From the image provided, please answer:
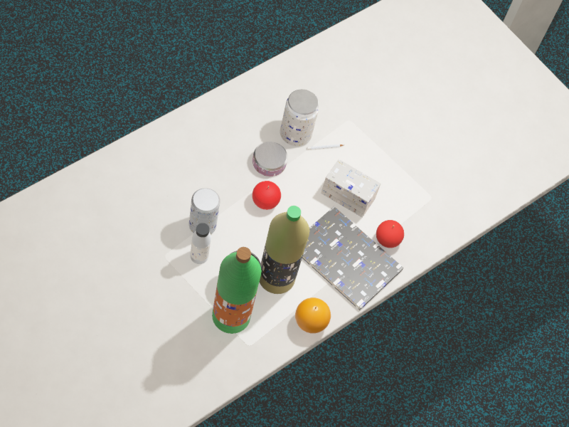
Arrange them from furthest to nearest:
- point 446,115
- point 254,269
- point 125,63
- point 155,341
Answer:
point 125,63 → point 446,115 → point 155,341 → point 254,269

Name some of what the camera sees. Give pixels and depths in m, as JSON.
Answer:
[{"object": "jar", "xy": [299, 117], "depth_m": 2.729}]

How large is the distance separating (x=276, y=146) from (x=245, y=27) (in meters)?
1.309

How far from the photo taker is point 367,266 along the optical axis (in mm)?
2679

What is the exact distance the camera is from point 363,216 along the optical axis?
2756mm

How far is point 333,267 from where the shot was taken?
266.6 cm

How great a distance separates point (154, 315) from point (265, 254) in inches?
11.48

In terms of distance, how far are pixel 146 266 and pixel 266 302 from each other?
11.36 inches

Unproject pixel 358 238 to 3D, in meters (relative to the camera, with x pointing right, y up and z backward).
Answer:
(0.178, -0.060, -2.713)

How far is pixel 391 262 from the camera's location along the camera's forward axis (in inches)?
105.97

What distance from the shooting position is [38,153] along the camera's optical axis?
363.9cm

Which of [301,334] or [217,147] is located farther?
[217,147]

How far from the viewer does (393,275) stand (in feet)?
8.780

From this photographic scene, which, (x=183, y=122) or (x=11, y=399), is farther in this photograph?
(x=183, y=122)

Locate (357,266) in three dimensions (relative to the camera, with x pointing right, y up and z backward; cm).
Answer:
(17.2, -12.5, -267.5)

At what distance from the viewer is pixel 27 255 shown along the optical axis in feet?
8.526

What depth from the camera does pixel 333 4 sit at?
4.097 meters

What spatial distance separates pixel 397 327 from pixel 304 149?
884mm
